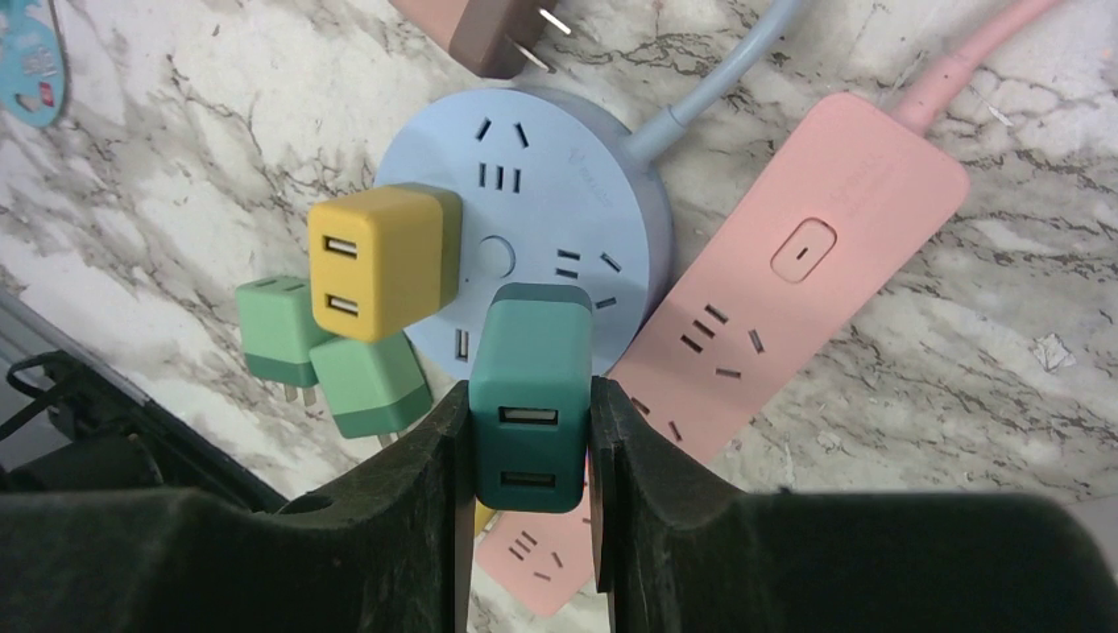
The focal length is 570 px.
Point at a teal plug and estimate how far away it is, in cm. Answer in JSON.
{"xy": [529, 379], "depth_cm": 12.2}
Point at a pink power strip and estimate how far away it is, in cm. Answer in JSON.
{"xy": [856, 194], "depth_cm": 14.6}
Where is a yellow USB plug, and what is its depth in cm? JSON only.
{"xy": [385, 230], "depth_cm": 15.9}
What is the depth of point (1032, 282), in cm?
16.1
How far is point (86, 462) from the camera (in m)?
0.341
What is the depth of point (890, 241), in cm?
14.7
